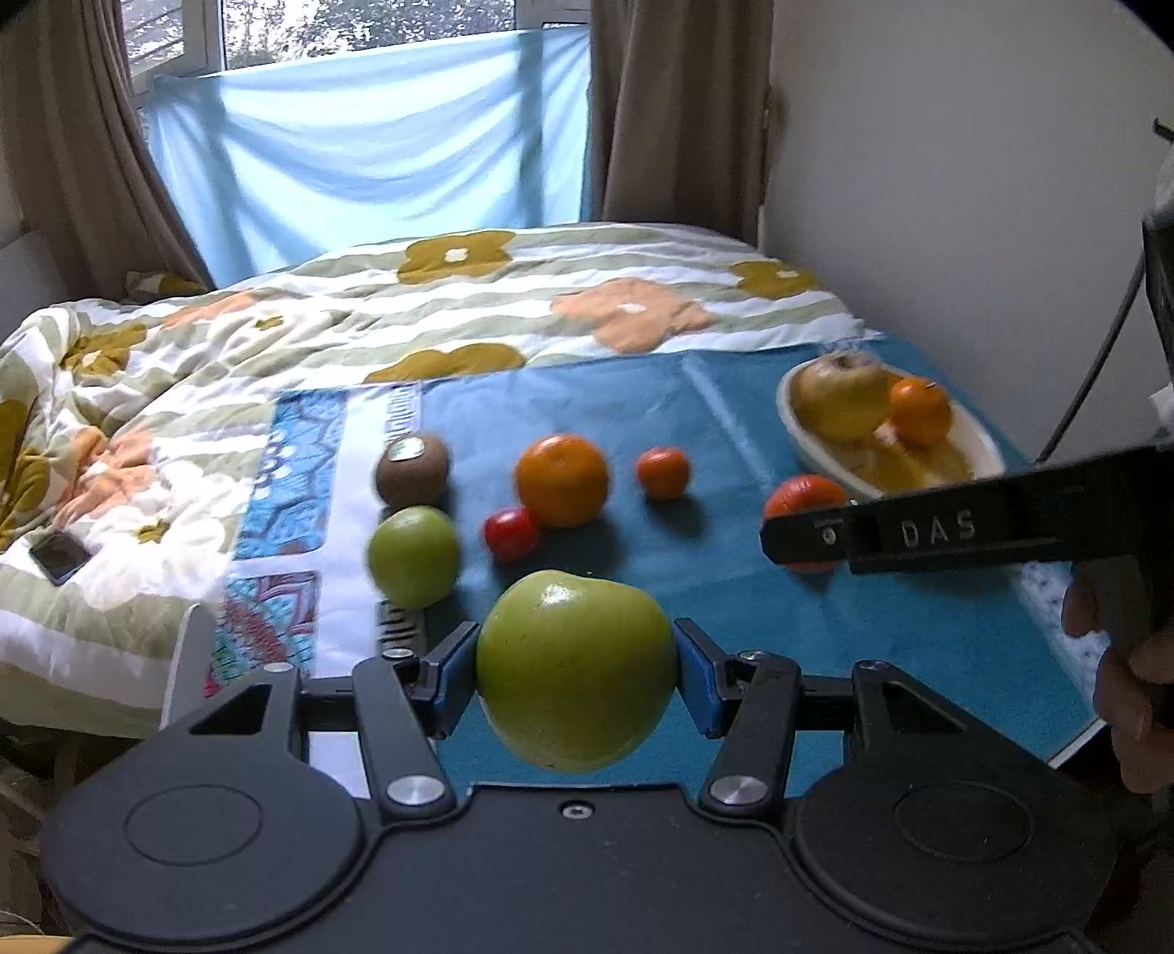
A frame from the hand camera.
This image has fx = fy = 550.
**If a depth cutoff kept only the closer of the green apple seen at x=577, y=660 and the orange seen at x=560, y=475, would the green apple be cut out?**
no

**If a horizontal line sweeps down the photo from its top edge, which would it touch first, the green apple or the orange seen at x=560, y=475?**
the orange

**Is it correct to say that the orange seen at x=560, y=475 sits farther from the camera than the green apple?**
yes

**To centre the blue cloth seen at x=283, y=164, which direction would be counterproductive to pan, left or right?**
right

